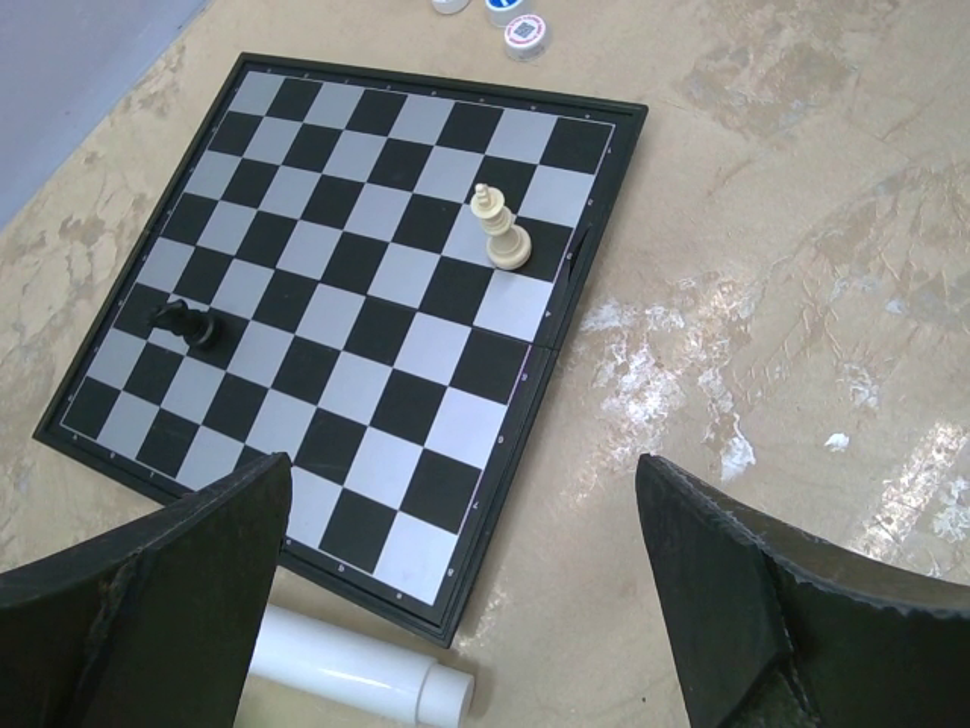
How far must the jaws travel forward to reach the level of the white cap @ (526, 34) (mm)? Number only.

350

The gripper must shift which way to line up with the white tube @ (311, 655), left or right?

left

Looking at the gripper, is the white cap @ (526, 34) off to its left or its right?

right

